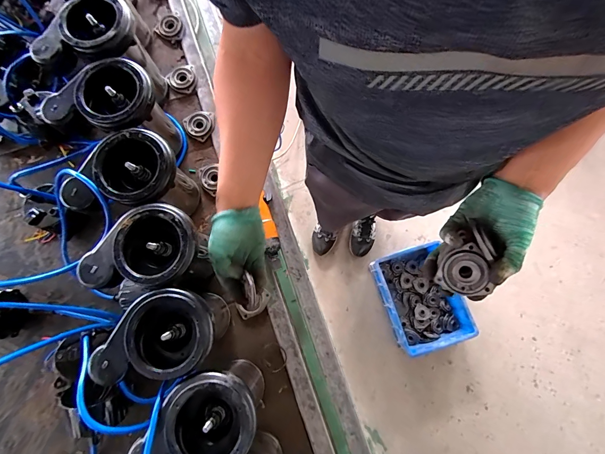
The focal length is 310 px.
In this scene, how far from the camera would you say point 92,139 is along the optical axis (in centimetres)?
64.7

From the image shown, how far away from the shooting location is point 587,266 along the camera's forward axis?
1381 millimetres

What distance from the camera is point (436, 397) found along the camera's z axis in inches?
49.88

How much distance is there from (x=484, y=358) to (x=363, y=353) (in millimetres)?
523

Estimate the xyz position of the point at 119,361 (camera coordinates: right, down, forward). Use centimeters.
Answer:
(-24.7, 18.2, 41.5)

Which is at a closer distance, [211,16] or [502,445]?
[211,16]

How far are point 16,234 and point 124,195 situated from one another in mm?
360

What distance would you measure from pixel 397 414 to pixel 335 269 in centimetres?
62.3

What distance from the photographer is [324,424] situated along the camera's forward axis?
1.835 feet

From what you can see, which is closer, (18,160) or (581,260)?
(18,160)

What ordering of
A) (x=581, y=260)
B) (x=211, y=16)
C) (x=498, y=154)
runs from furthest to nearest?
1. (x=581, y=260)
2. (x=211, y=16)
3. (x=498, y=154)

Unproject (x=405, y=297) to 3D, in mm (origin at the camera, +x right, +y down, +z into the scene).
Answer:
(444, 303, 1322)

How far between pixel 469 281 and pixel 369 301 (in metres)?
0.984

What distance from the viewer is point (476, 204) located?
0.413 metres

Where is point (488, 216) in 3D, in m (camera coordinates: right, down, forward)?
(0.242, -0.013, 0.400)

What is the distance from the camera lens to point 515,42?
0.205 m

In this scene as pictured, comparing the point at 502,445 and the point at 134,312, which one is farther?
the point at 502,445

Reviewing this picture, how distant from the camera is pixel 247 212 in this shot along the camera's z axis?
47.7cm

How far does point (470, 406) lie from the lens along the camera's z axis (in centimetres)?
126.2

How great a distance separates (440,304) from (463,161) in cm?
109.7

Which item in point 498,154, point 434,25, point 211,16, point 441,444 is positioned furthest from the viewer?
point 441,444

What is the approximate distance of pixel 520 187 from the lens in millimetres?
395

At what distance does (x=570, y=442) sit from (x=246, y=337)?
4.897 feet
